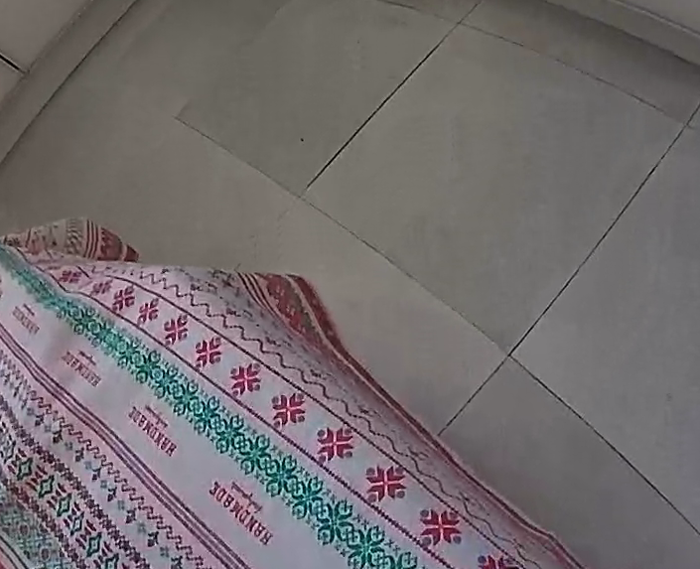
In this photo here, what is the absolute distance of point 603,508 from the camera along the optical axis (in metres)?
0.424

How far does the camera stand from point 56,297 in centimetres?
36.8

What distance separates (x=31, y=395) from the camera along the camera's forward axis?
1.080 feet

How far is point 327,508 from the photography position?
0.233 m

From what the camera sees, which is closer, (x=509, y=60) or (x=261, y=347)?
(x=261, y=347)

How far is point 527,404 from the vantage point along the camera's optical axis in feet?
1.591

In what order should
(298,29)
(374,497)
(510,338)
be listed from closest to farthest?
(374,497) < (510,338) < (298,29)

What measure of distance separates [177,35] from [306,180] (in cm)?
47.9

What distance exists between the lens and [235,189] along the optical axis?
734 millimetres

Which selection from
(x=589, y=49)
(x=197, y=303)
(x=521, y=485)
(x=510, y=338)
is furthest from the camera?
(x=589, y=49)

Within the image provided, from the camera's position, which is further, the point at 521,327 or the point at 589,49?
the point at 589,49

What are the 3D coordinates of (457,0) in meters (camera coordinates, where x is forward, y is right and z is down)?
(0.718, 0.148, -0.365)

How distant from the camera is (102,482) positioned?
29.0cm

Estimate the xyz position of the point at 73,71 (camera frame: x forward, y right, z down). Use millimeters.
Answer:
(1070, -511, -444)

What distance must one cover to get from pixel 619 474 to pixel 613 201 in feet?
0.791

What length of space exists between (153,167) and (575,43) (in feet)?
1.895

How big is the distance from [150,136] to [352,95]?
1.093 ft

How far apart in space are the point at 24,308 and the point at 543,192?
454 mm

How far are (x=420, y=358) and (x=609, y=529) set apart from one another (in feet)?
0.725

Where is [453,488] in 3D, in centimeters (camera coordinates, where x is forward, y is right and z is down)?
(23.9, 4.4, 8.1)

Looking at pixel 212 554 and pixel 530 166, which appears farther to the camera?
pixel 530 166

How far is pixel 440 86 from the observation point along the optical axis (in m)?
0.667

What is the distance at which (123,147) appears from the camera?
35.00 inches
